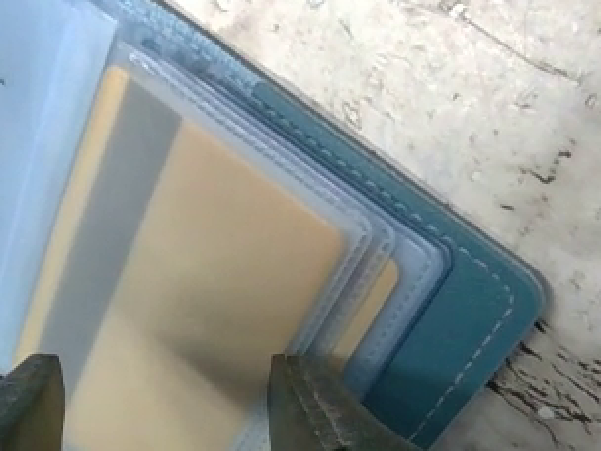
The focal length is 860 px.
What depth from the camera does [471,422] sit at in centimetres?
14.5

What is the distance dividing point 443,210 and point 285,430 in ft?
0.137

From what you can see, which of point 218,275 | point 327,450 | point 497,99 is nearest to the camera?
point 327,450

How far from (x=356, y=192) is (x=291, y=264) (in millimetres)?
17

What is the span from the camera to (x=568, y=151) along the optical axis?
12.4 cm

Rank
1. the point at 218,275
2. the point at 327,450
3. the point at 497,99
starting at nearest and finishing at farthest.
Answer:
the point at 327,450 → the point at 497,99 → the point at 218,275

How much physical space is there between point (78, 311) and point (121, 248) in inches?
0.85

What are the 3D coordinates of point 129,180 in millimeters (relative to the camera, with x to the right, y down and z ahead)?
(-32, -8, 159)

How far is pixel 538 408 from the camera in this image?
0.138m

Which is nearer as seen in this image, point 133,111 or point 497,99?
point 497,99

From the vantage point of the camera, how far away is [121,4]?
156 mm

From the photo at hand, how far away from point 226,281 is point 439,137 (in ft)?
0.149

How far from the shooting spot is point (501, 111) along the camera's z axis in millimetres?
127

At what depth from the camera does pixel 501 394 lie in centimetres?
14.0

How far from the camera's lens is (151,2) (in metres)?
0.154

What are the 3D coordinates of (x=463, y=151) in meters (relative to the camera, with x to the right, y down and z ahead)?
(0.024, -0.011, 0.132)

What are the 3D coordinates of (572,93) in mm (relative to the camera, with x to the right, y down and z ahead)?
(36, -18, 122)

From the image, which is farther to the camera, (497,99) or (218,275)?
(218,275)

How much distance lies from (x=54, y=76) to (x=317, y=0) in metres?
0.057

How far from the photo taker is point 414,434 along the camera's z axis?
14.5cm

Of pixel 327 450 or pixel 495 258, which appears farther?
pixel 495 258

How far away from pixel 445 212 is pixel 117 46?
66 mm

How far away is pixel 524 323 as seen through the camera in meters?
0.132
